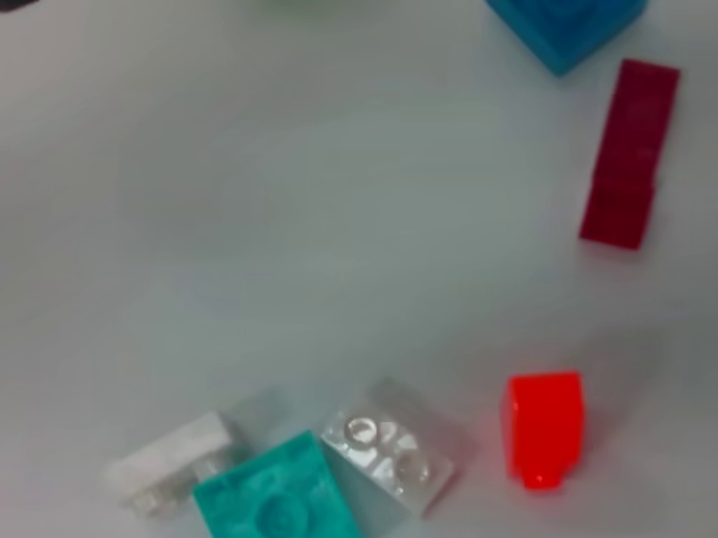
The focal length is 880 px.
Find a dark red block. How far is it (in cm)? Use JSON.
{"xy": [630, 153], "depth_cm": 23.2}
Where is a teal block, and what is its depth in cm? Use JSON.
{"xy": [282, 516], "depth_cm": 21.3}
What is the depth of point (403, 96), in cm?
24.7
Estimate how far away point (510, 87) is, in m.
0.25
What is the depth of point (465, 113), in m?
0.24
